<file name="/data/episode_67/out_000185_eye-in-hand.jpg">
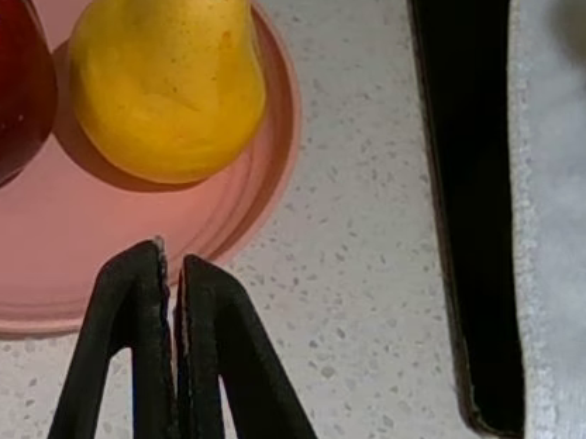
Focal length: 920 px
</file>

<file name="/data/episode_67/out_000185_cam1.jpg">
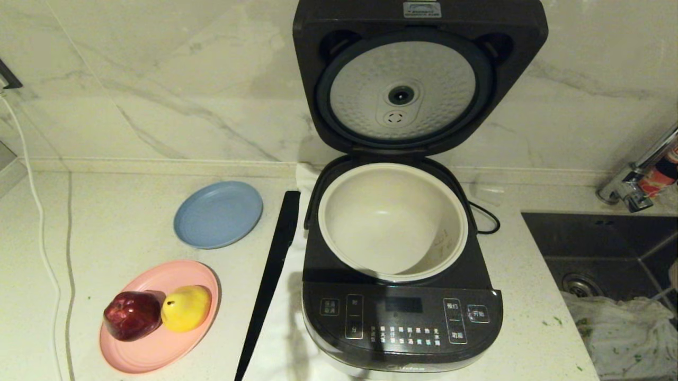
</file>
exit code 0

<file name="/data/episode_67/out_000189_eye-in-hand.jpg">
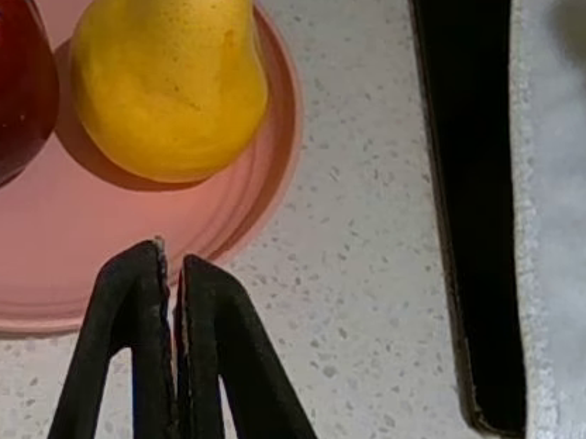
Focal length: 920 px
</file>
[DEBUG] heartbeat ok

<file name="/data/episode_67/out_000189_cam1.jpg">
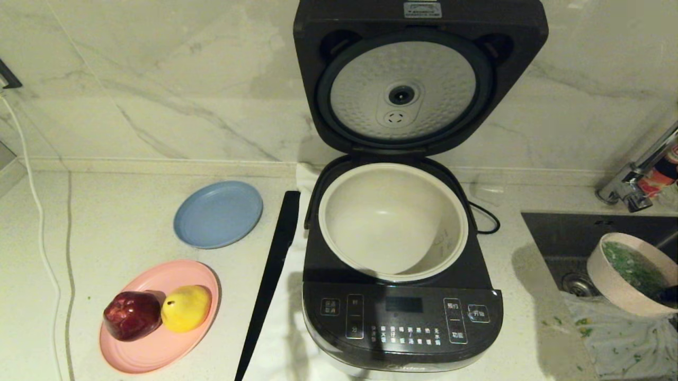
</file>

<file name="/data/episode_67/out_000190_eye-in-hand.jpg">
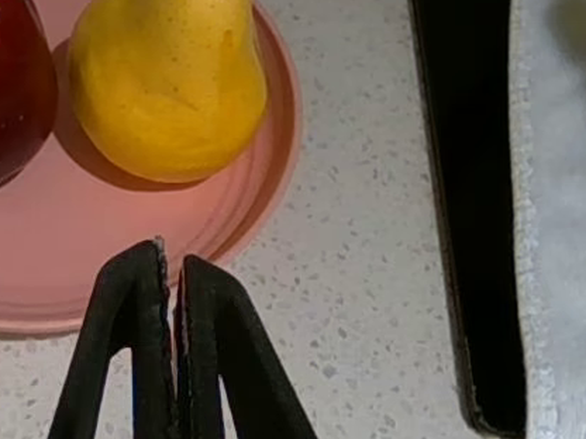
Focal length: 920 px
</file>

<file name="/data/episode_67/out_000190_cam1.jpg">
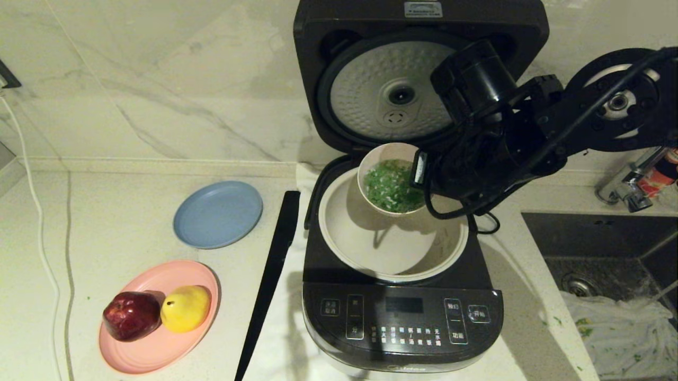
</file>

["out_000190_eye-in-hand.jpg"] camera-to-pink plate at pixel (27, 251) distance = 31.5 cm.
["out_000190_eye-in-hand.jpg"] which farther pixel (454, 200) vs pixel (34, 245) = Pixel (454, 200).
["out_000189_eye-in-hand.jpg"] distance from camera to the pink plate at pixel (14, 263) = 31.2 cm.
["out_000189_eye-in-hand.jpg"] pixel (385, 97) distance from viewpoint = 40.6 cm.
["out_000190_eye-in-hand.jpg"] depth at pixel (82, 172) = 33.8 cm.
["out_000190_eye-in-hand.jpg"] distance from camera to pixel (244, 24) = 30.0 cm.
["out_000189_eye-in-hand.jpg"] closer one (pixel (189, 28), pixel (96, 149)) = Pixel (189, 28).
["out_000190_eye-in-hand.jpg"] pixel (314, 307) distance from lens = 33.8 cm.
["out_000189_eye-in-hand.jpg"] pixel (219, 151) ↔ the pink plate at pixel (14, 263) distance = 8.1 cm.
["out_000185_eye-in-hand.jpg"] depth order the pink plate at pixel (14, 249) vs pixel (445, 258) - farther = Pixel (445, 258).
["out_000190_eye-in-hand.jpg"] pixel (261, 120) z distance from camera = 33.7 cm.
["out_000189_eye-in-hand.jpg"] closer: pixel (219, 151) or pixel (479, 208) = Pixel (219, 151).
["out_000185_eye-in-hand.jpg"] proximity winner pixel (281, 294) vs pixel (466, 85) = Pixel (281, 294).
